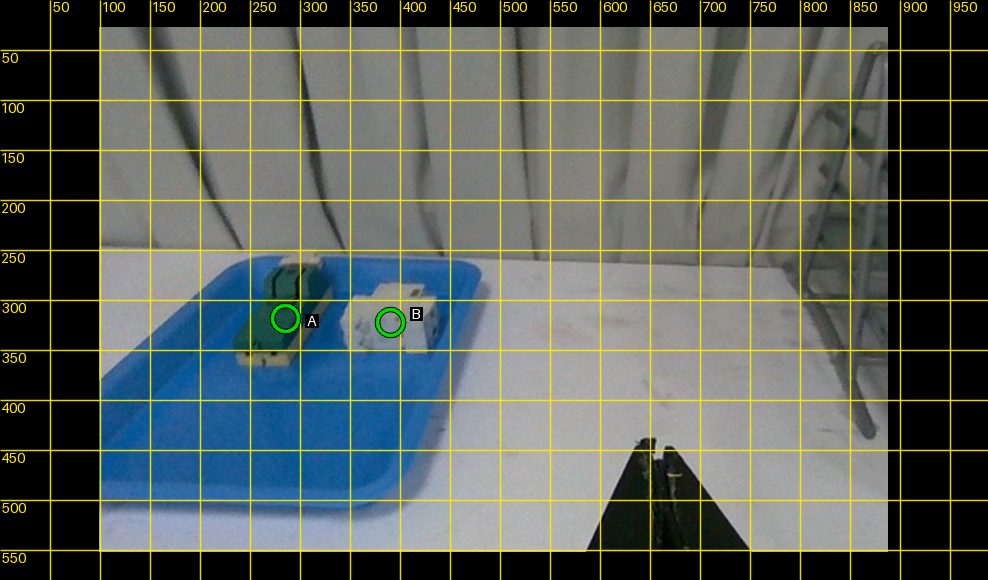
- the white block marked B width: 84 millimeters
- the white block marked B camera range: 556 millimeters
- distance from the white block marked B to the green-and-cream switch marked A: 101 millimeters
